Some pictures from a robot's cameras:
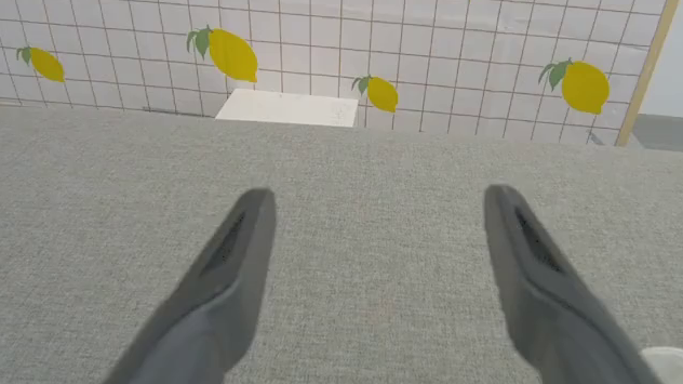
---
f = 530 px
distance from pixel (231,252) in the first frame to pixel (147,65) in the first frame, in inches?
33.5
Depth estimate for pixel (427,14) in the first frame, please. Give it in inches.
30.0
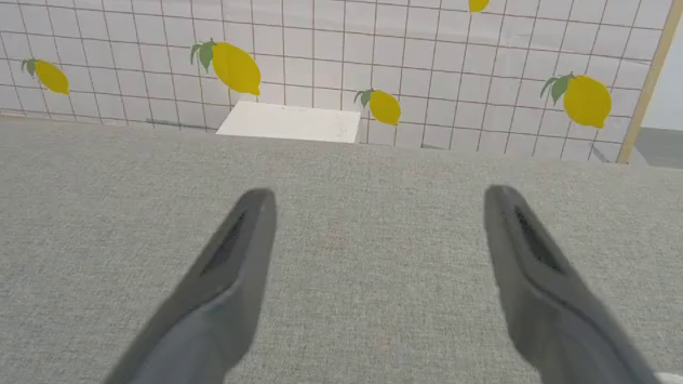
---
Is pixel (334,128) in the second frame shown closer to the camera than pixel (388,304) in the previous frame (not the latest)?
No.
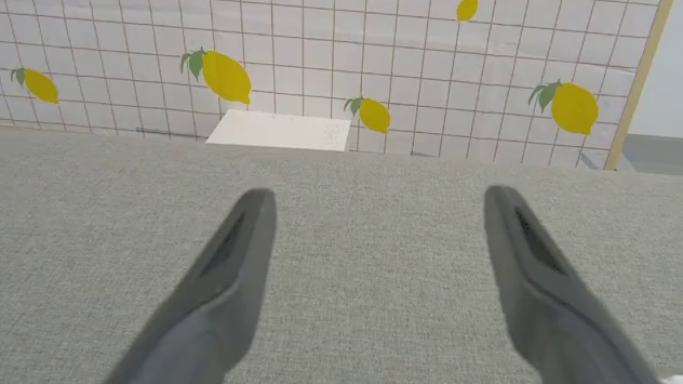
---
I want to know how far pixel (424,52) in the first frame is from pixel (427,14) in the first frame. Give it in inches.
2.3
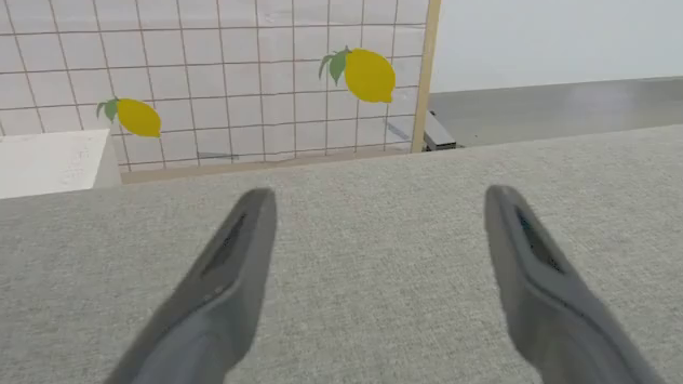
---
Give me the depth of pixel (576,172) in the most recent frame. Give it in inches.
11.4
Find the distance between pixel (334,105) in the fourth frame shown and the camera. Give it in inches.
29.6
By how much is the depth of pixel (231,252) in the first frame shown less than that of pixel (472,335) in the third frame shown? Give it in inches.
5.9
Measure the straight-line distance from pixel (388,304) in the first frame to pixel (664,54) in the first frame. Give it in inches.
36.4
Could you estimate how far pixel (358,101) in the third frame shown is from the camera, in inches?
33.2
